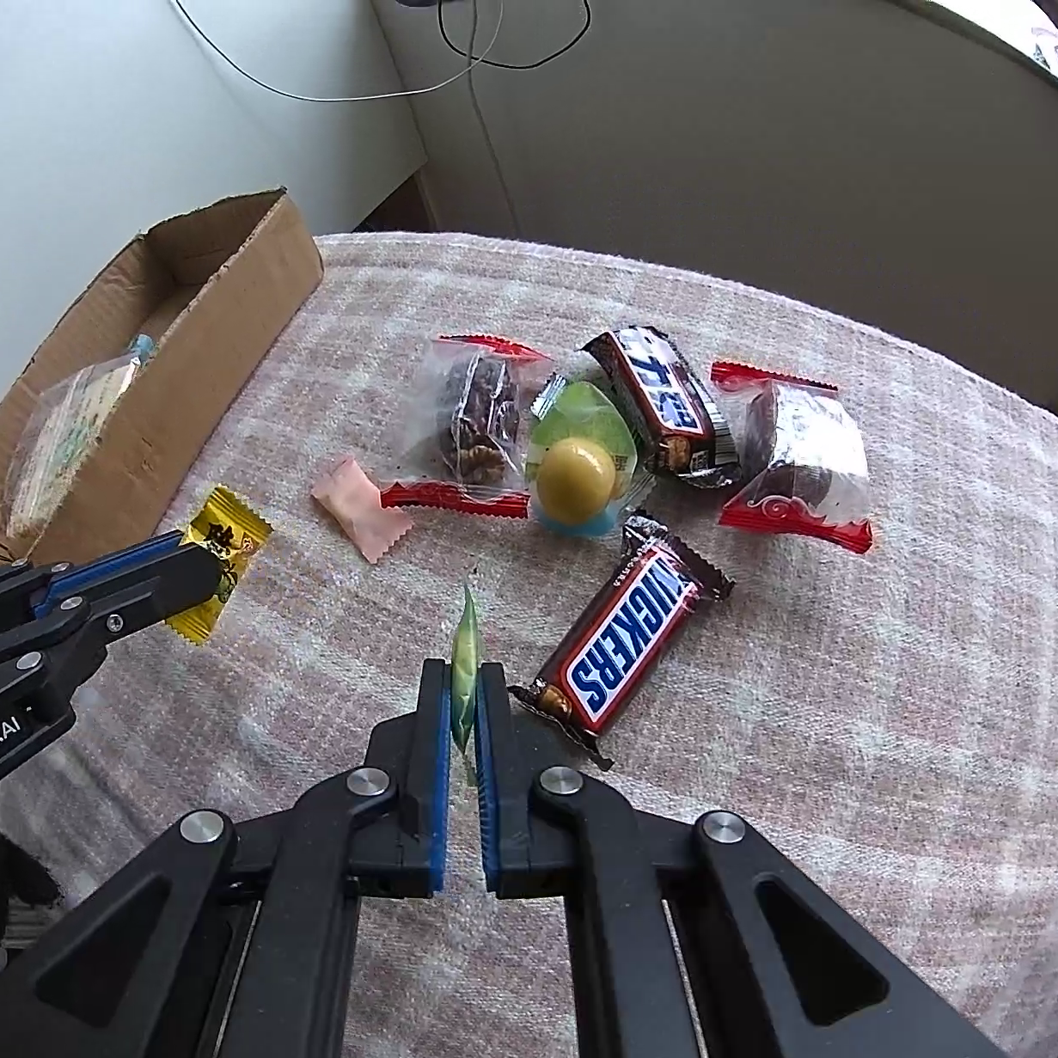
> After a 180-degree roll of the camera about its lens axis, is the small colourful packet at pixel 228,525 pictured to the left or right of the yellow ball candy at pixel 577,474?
right
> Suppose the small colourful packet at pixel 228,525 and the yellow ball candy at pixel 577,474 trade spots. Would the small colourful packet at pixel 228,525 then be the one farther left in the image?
no
